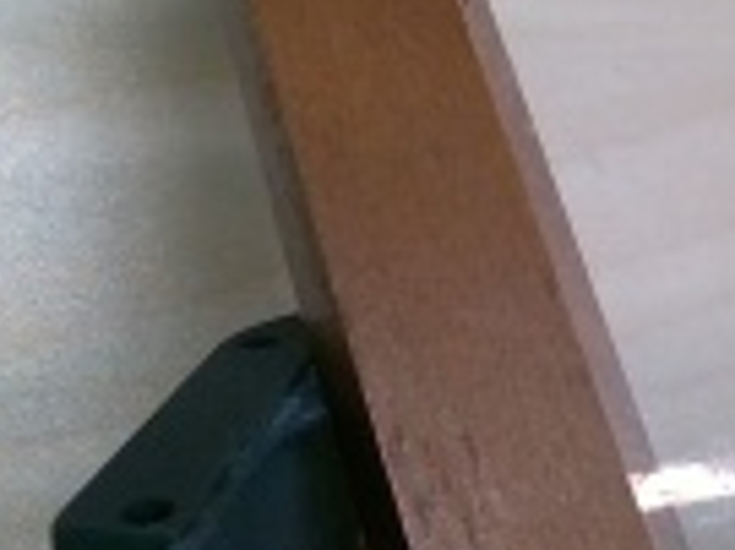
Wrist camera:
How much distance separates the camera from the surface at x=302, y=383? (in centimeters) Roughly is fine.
around 8 cm
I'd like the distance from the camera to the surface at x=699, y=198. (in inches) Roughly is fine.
around 6 in
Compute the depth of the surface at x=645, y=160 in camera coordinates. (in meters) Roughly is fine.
around 0.14 m
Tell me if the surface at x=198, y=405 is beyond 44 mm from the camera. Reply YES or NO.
YES
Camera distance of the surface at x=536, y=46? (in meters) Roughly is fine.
around 0.15 m
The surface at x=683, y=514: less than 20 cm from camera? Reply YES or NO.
YES
